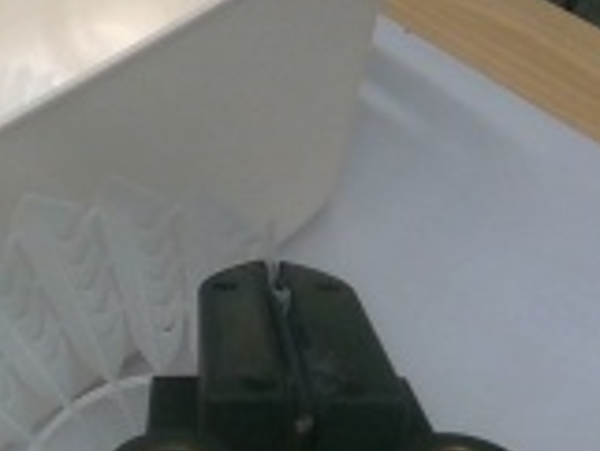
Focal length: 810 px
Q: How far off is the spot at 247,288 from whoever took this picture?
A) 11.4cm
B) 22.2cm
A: A)
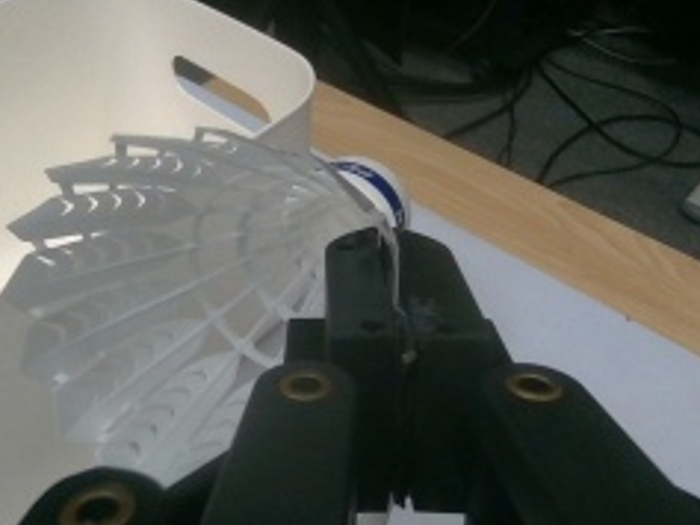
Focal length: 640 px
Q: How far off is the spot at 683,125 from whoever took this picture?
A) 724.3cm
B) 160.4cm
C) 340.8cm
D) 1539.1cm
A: B)
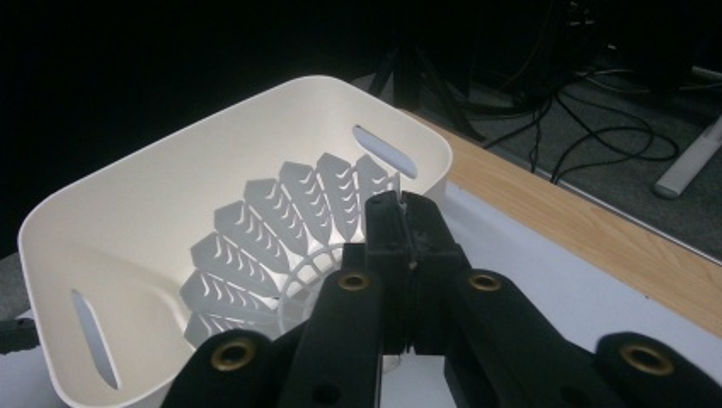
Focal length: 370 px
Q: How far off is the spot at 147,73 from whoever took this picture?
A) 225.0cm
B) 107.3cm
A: B)
